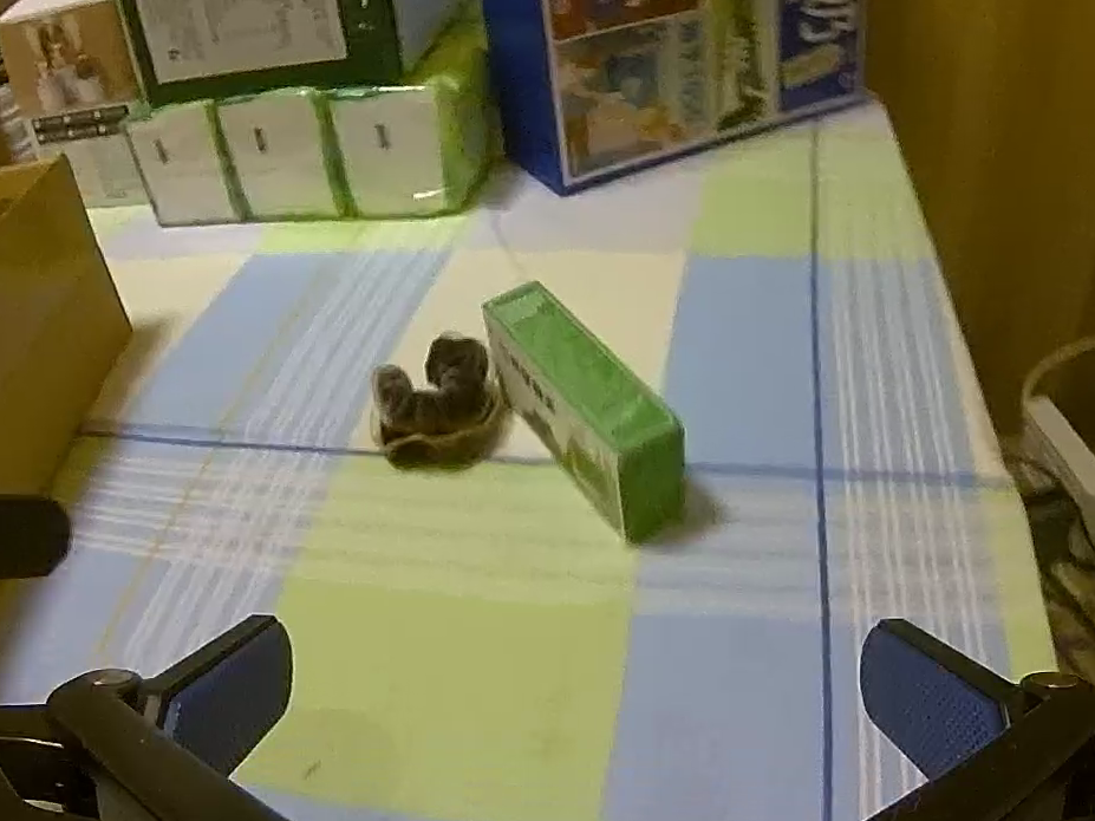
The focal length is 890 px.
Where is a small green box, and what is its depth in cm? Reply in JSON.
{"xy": [593, 414], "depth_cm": 34.8}
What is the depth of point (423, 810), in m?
0.28
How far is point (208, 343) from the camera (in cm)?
50.5
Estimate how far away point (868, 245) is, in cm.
51.8
